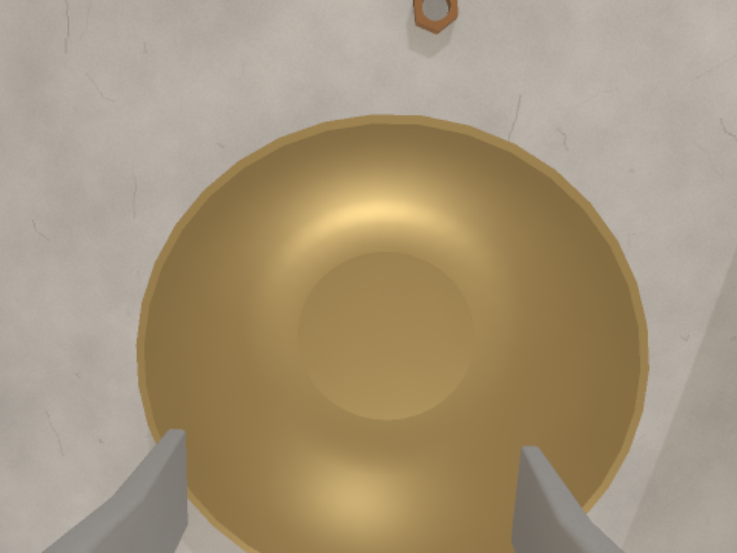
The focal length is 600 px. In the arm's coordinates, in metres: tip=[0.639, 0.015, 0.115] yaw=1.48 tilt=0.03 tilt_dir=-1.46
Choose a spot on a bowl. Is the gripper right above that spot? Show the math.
Bowl: at (389, 340)
Where the gripper would land: (367, 313)
Offset right in the picture ~ 0.010 m
Offset up in the picture ~ -0.011 m
Picture right, in the arm's axes = (cos(yaw), sin(yaw)) = (cos(1.48), sin(1.48)) = (0.091, 0.996)
Picture up, in the arm's axes = (-sin(yaw), cos(yaw)) = (-0.996, 0.091)
Move = offset right * picture right + offset up * picture up = 0.010 * (0.091, 0.996) + (-0.011) * (-0.996, 0.091) = (0.012, 0.009) m
New position = tip + move = (0.639, 0.015) + (0.012, 0.009) = (0.651, 0.024) m
Distance to move = sqrt(0.012**2 + 0.009**2) = 0.015 m
Lined up (within 0.02 m)? 0.015 < 0.02, so yes
